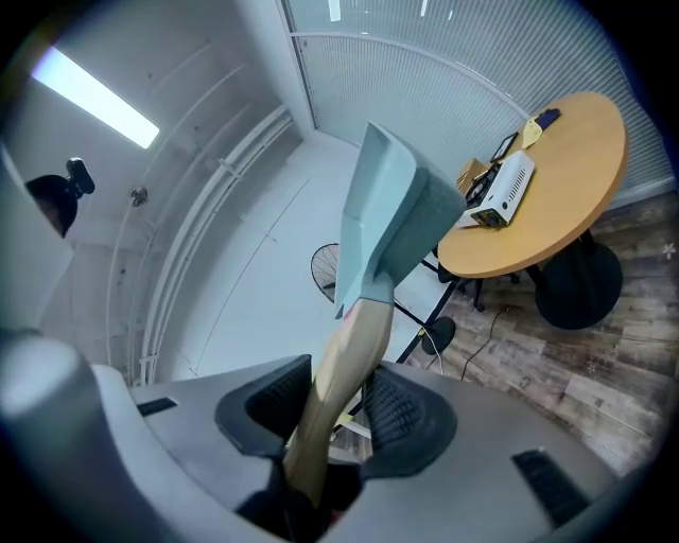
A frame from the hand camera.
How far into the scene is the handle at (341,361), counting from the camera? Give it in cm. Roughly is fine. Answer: 7 centimeters
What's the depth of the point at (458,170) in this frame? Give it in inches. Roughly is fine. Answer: 38 inches
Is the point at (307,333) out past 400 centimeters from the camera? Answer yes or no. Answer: no
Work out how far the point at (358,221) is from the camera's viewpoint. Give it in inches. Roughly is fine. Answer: 10 inches
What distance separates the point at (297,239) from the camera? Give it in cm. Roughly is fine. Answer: 167 centimeters
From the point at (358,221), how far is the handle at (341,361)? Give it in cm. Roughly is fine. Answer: 22 centimeters
